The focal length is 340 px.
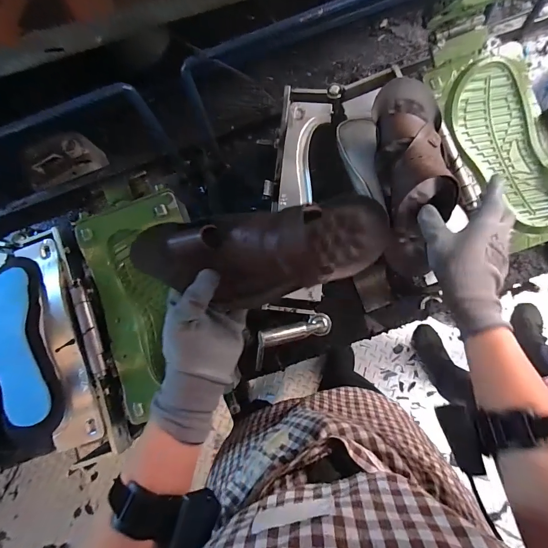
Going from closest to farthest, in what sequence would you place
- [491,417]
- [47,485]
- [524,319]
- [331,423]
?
[491,417] < [331,423] < [524,319] < [47,485]

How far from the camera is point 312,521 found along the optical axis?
239 mm

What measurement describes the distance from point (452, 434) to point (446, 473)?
0.471ft

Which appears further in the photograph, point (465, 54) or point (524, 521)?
point (465, 54)

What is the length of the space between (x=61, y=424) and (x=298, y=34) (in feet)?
4.702

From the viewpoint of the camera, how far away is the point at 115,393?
0.540m

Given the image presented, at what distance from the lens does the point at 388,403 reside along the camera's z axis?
623 millimetres

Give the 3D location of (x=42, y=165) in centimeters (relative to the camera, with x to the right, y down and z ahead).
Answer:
(-76.3, -35.8, 110.1)

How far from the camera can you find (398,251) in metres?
0.487

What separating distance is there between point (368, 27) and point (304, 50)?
1.013ft

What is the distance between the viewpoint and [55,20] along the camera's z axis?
0.499m

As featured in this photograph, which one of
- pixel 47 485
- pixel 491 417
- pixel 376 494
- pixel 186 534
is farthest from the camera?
pixel 47 485

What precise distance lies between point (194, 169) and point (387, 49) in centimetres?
122.3

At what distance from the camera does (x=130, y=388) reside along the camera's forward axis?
0.511 meters

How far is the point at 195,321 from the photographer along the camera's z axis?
343 millimetres

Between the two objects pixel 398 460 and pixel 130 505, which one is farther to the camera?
pixel 398 460

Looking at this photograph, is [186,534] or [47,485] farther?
[47,485]

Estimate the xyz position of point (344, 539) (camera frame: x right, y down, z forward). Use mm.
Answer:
(46, 171, 225)

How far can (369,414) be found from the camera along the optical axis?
1.818 ft

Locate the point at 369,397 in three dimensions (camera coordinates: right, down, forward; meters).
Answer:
(0.174, 0.224, 0.624)

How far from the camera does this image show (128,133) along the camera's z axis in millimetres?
1474

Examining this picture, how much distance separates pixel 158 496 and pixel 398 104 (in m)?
0.554

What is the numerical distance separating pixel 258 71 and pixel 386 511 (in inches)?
57.05
